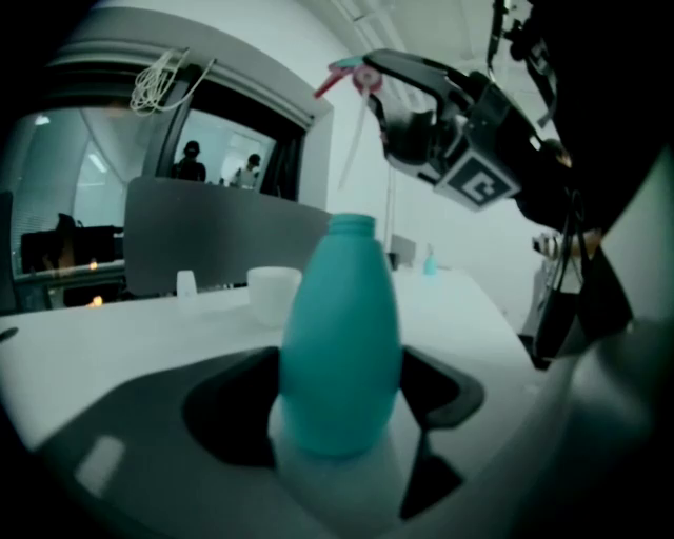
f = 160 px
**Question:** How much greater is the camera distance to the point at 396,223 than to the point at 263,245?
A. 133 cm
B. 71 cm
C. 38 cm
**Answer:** A

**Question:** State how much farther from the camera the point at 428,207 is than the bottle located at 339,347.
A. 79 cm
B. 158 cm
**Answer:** B

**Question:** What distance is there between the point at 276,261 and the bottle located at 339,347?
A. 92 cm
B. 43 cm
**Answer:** B

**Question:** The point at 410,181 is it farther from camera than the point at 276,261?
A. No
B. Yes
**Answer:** B

